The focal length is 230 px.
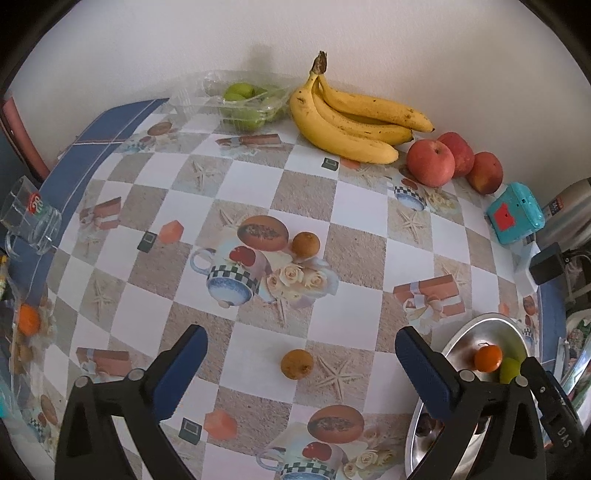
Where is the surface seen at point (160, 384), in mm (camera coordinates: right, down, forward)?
(-49, 44, 60)

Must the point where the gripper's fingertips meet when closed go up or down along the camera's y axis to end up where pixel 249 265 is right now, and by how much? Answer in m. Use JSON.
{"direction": "up", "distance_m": 0.029}

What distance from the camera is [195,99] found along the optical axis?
0.952 feet

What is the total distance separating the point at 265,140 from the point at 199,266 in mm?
201

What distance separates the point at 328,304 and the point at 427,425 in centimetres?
16.4

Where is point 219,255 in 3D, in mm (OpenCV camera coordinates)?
(-80, -4, 217)

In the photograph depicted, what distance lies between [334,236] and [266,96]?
0.239 m

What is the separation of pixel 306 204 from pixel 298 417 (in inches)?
8.53

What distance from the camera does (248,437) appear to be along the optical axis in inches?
5.99

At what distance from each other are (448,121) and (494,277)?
0.286 meters

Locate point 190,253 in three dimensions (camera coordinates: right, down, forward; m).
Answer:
(-0.112, -0.007, 0.215)

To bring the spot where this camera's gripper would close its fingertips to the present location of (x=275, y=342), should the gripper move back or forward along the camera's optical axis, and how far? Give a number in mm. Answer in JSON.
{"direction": "forward", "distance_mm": 61}

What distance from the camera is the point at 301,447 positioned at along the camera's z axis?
0.499ft

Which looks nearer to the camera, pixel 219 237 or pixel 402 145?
pixel 219 237

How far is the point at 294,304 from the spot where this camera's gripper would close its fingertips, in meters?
0.076

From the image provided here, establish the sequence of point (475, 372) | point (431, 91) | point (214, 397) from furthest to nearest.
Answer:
point (431, 91)
point (475, 372)
point (214, 397)

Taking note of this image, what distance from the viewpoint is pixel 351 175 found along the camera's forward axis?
272 mm

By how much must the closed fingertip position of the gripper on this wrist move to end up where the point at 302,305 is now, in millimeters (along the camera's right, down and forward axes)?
(3, 8, 76)

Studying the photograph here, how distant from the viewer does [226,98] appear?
0.295 metres

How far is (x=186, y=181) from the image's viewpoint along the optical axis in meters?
0.247

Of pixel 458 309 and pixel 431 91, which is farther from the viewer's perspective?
pixel 431 91

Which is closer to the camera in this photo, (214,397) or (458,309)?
(214,397)

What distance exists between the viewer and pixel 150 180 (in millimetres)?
242

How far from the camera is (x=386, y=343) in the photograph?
0.198 m

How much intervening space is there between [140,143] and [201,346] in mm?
372

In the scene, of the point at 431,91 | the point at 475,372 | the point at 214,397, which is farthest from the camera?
the point at 431,91

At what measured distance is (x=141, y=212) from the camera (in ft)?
0.744
